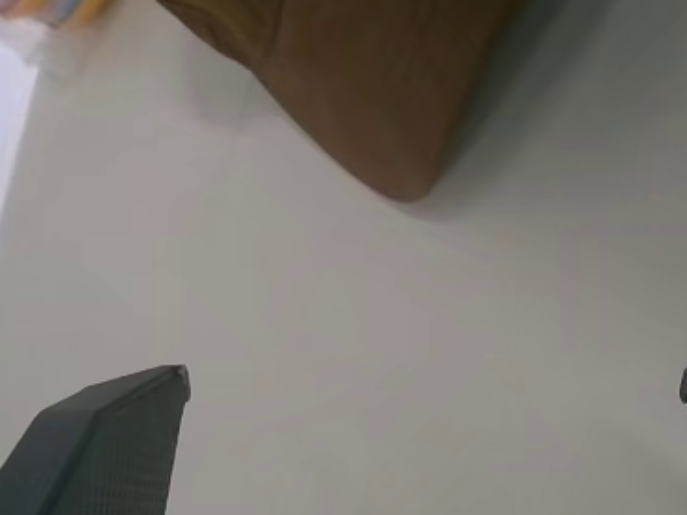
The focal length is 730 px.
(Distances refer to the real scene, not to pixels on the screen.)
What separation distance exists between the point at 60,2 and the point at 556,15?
0.421 metres

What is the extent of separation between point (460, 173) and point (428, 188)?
1.2 centimetres

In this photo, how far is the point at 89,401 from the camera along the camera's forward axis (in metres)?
0.079

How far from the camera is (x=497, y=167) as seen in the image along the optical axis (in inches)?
8.74

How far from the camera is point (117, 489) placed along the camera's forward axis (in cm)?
7.5

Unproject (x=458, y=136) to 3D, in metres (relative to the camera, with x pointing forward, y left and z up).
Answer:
(0.238, -0.037, 0.038)

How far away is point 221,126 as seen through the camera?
0.381 metres

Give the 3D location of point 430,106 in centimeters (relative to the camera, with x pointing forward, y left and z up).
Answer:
(22.2, -2.6, 4.5)

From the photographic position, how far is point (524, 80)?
22.0 centimetres

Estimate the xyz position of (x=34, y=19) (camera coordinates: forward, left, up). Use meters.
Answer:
(0.561, 0.226, 0.174)

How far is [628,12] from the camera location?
0.199 meters

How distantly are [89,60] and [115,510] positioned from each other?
57.8 centimetres

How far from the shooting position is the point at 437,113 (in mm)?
221

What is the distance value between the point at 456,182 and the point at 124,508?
17.6cm

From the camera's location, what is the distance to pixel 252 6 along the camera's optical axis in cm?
24.7

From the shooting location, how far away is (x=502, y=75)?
22.7 cm

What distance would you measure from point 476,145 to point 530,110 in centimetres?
2.1
